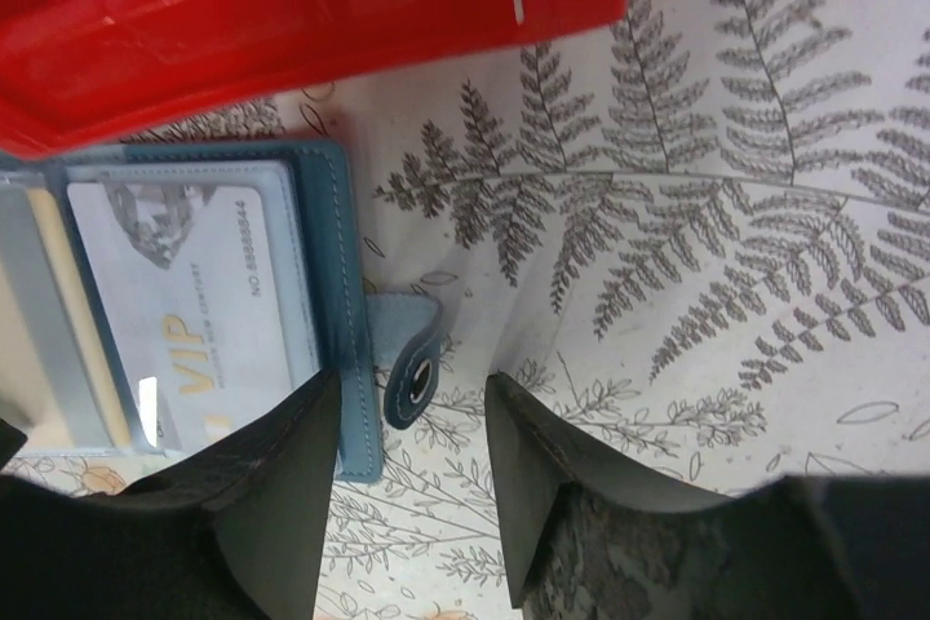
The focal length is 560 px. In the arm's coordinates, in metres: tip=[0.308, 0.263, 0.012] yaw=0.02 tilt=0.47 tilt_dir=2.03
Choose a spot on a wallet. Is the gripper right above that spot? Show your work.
Wallet: pixel (114, 287)
Going straight down, the gripper lands at: (412, 384)
Error right in the picture ≈ -0.083 m
Error up in the picture ≈ 0.023 m
Picture right, in the arm's axes = (cos(yaw), sin(yaw)) = (cos(0.02), sin(0.02)) = (1.000, 0.020)
Picture up, in the arm's axes = (-sin(yaw), cos(yaw)) = (-0.020, 1.000)
Move = error right × picture right + error up × picture up = -0.083 × (1.000, 0.020) + 0.023 × (-0.020, 1.000) = (-0.083, 0.021) m
Goal = tip + move = (0.308, 0.263) + (-0.083, 0.021) = (0.225, 0.284) m
Length of the move = √((-0.083)² + 0.021²) = 0.086 m
Lined up (within 0.02 m)? 0.086 ≥ 0.02, so no
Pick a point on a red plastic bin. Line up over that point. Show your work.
Red plastic bin: pixel (49, 74)
Going straight down, the gripper lands at: (412, 384)
Error right in the picture ≈ -0.056 m
Error up in the picture ≈ 0.077 m
Picture right, in the arm's axes = (cos(yaw), sin(yaw)) = (cos(0.02), sin(0.02)) = (1.000, 0.020)
Picture up, in the arm's axes = (-sin(yaw), cos(yaw)) = (-0.020, 1.000)
Move = error right × picture right + error up × picture up = -0.056 × (1.000, 0.020) + 0.077 × (-0.020, 1.000) = (-0.058, 0.076) m
Goal = tip + move = (0.308, 0.263) + (-0.058, 0.076) = (0.250, 0.339) m
Length of the move = √((-0.058)² + 0.076²) = 0.096 m
Lined up before moving (within 0.02 m)? 0.096 ≥ 0.02, so no
